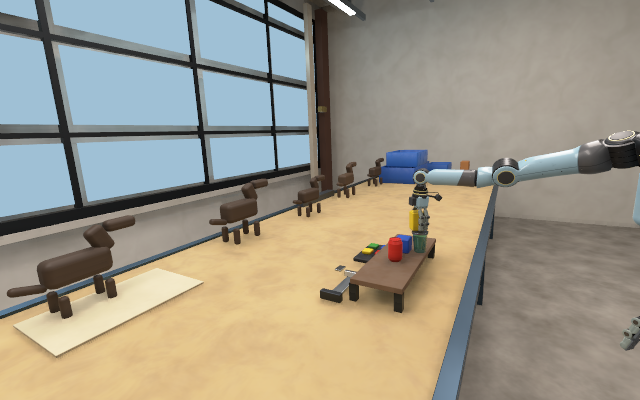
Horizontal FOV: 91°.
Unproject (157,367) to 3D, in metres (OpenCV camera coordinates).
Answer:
(-0.465, 0.479, 0.905)

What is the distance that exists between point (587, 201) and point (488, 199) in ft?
10.671

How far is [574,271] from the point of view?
131.39 inches

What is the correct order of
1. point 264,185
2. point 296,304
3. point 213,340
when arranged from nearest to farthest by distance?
point 213,340, point 296,304, point 264,185

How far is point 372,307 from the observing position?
1.172m

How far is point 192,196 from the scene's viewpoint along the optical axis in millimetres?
3876

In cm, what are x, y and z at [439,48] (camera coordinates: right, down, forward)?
(206.9, -262.3, 548.1)

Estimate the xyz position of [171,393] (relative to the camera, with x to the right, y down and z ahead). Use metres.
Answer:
(-0.380, 0.495, 0.810)

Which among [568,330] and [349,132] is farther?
[349,132]

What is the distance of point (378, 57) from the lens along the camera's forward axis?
6.033 m

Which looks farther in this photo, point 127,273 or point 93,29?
point 93,29

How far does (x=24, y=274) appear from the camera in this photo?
8.858 feet

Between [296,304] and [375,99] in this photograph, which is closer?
[296,304]

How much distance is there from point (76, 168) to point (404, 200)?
3.096m

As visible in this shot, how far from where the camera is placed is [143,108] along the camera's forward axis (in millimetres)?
3332

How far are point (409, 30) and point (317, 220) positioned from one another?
4.846 m

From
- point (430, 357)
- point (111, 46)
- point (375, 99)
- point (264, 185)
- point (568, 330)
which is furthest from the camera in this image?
point (375, 99)

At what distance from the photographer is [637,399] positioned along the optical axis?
1765 mm

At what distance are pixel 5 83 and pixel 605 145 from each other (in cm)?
368.0

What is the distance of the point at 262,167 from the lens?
5016 mm

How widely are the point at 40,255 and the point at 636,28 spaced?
7.407 m

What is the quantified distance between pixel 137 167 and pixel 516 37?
5651 millimetres

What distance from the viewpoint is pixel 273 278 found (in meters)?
1.445
